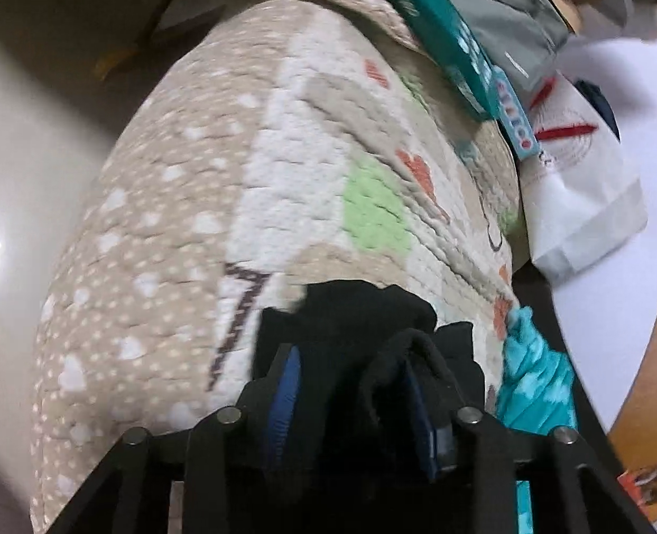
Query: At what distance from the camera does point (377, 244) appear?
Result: about 23.7 cm
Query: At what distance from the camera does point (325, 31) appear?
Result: about 25.5 cm
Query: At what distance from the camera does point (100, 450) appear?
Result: about 9.9 cm
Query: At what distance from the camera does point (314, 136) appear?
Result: about 21.1 cm
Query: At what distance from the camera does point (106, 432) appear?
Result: about 10.4 cm
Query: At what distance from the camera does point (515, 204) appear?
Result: about 64.6 cm
